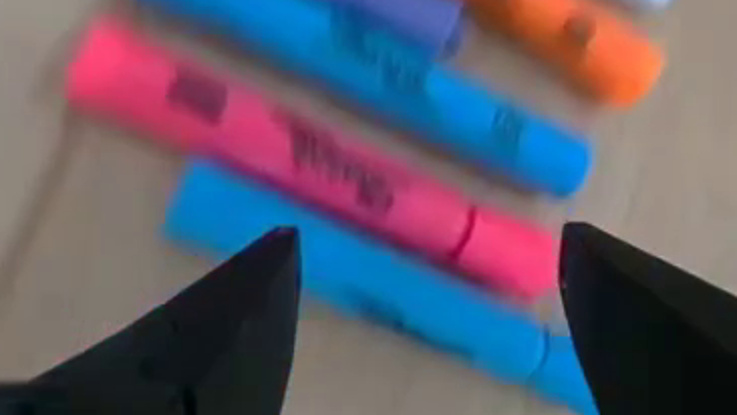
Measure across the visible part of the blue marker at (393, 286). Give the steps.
Actual size ≈ 1.6 cm
Opposite edges: (378, 322), (406, 257)
Size in pixels = √((406 - 378)² + (322 - 257)²) = 71 px
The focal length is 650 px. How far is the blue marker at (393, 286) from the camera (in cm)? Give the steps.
Distance = focal length × actual size / size in pixels = 650 × 1.6 / 71 = 14.6 cm
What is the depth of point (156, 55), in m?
0.136
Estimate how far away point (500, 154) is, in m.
0.153
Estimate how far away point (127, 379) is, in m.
0.058
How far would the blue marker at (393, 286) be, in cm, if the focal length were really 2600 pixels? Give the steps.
Distance = focal length × actual size / size in pixels = 2600 × 1.6 / 71 = 58.6 cm
